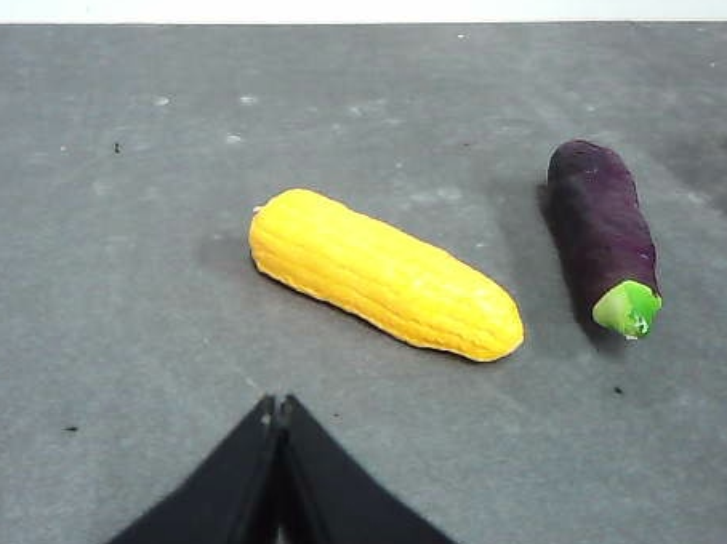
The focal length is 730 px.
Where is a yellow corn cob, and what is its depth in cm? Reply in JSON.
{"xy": [335, 255], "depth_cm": 32.0}
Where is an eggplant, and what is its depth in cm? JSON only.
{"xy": [598, 224], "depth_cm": 35.1}
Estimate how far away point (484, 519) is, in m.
0.25
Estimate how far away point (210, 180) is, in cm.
44.1
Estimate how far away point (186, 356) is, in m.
0.31
